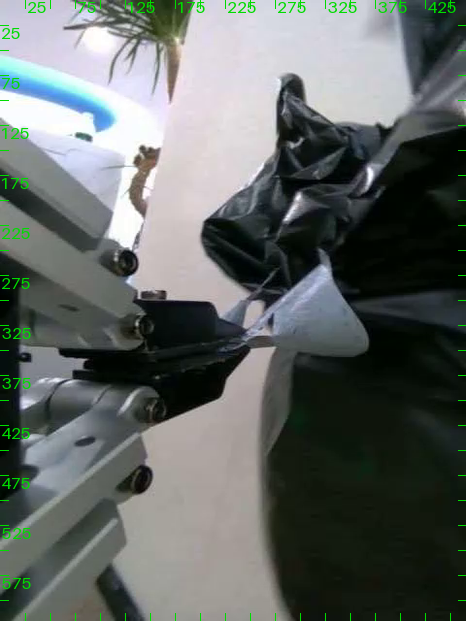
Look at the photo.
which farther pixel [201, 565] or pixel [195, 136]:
pixel [195, 136]
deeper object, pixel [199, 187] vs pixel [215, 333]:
pixel [199, 187]
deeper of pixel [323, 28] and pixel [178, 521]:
pixel [178, 521]
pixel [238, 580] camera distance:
15in
